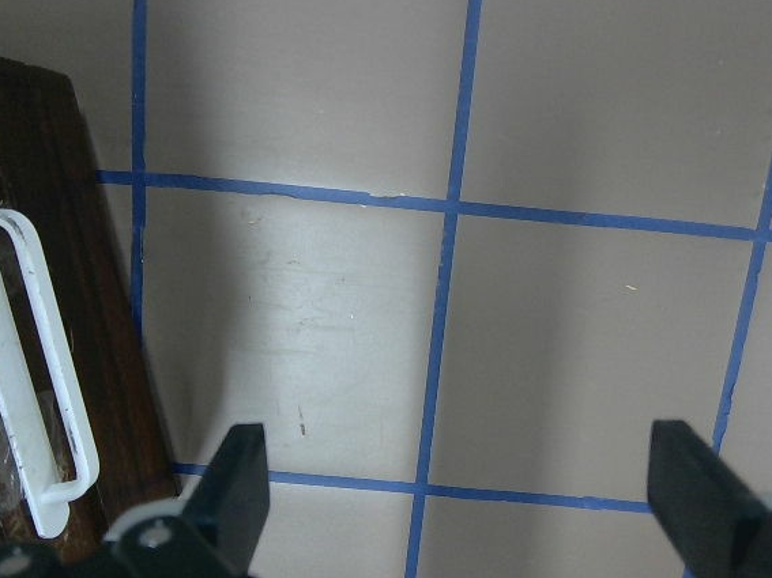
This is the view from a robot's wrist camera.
The off-center distance of the handle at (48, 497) from the gripper centerline is 213 millimeters to the left.
To be level with the handle, the gripper must still advance 162 millimeters.
In the gripper frame, the vertical correction needed to align with the handle is 115 millimeters down.
